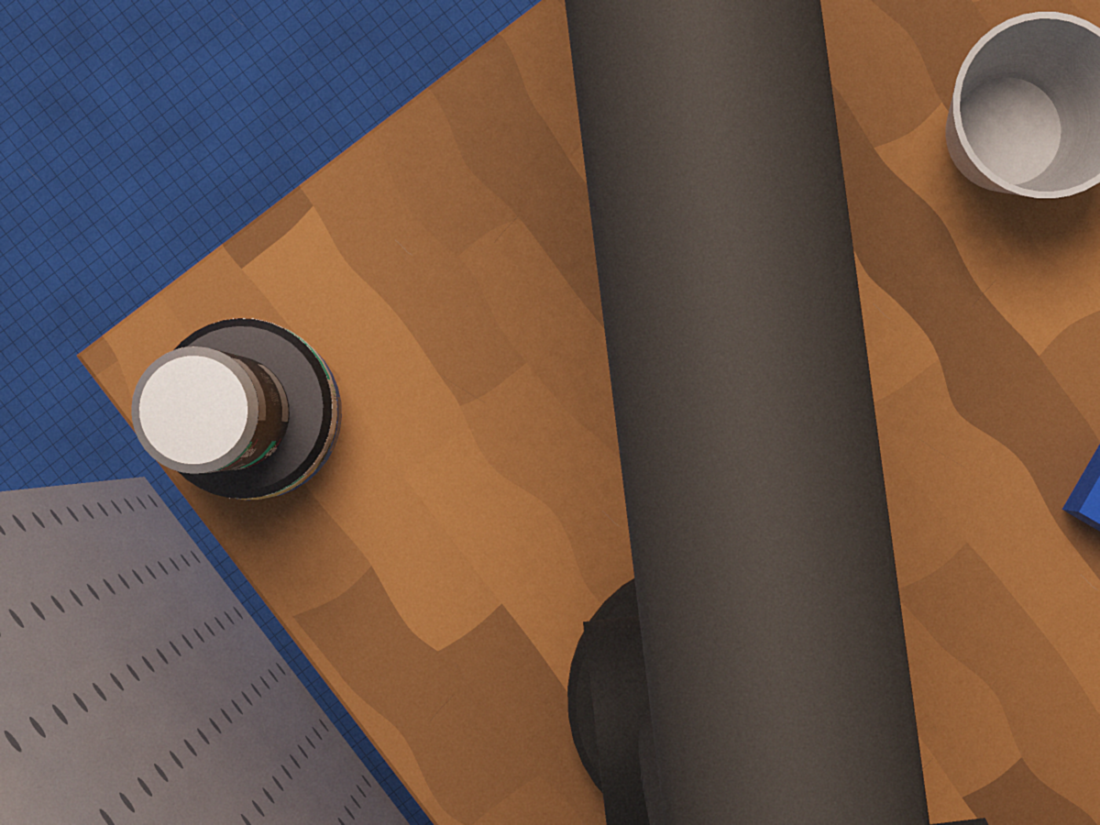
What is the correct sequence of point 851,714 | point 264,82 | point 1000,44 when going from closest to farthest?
1. point 851,714
2. point 1000,44
3. point 264,82

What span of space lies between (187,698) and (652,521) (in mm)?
993

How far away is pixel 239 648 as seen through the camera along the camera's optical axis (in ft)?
6.625

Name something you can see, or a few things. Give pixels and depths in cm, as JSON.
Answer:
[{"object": "cup", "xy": [1029, 107], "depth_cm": 125.1}]

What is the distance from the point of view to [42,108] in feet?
7.178

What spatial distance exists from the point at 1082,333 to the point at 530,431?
27.8 cm

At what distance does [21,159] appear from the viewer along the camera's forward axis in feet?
7.177

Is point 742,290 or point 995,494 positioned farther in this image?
point 995,494

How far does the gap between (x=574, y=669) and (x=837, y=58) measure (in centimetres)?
33.0

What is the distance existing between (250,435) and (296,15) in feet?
3.916

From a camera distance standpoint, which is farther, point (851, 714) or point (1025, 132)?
point (1025, 132)

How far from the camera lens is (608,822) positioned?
3.583 ft

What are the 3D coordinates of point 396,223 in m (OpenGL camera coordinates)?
(-0.076, 0.094, -1.255)

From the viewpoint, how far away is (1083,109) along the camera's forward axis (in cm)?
121.6

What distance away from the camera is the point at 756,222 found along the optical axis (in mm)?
748

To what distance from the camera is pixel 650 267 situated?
755 millimetres

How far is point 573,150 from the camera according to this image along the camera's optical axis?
49.40 inches

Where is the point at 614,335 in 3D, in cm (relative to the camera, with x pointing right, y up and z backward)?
(2.0, 2.3, -77.2)
